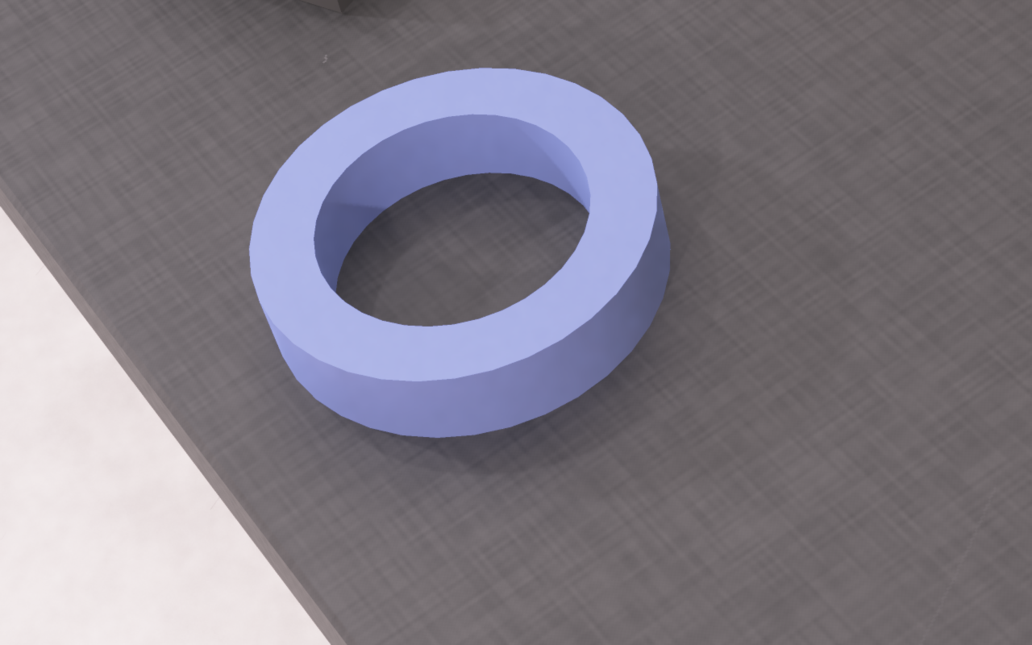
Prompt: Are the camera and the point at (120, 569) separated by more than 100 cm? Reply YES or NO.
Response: YES.

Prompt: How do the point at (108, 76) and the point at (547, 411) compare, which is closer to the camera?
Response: The point at (547, 411).

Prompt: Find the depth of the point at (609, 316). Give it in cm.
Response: 64.9 cm.

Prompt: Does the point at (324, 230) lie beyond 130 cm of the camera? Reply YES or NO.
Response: NO.

